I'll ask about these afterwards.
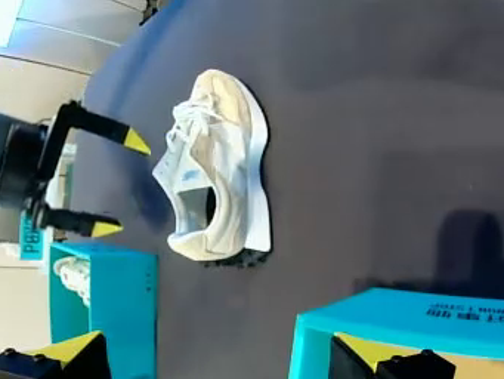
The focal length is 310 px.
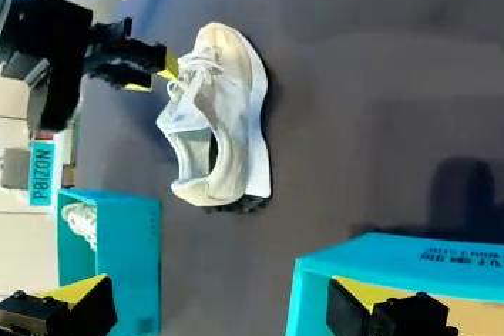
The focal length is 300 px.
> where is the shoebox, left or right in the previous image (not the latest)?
left
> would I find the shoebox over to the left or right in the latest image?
left
